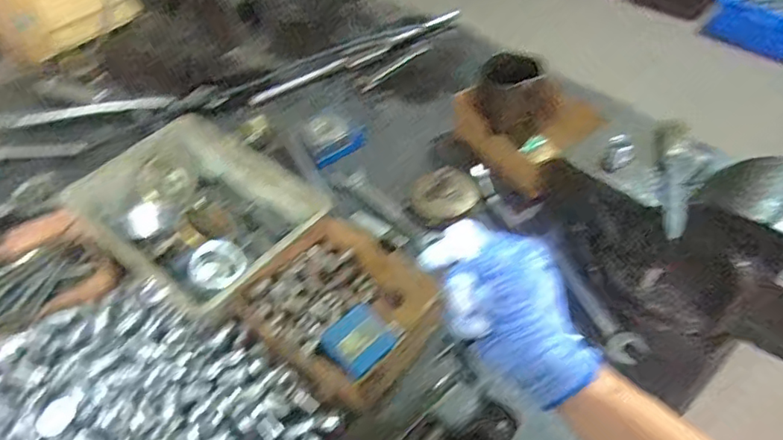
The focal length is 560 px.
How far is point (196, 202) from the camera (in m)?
0.572
